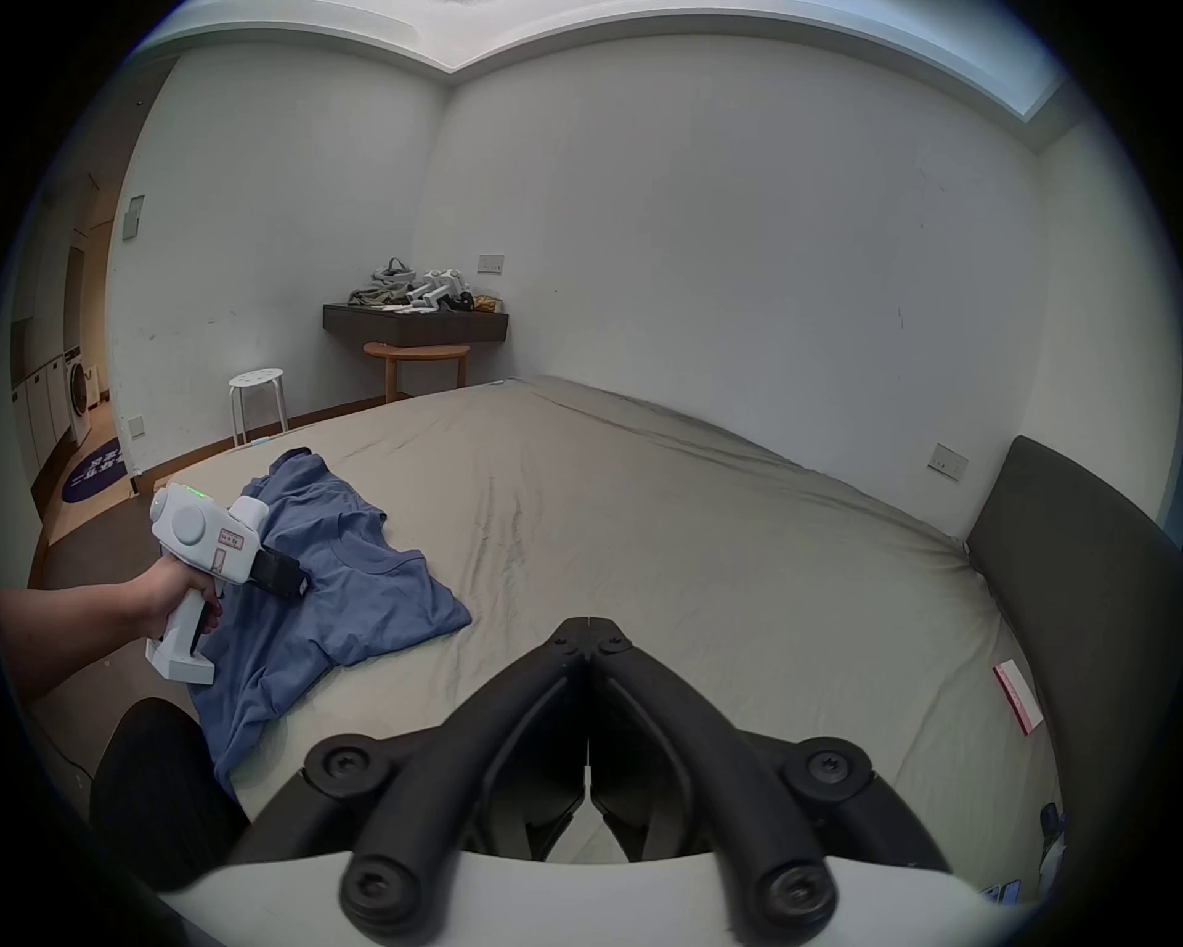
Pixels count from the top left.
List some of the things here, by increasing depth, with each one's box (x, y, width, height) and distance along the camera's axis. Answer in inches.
1. wooden stool: [364, 342, 106, 61]; 42.2 in
2. dark wooden desk: [322, 304, 186, 43]; 50.3 in

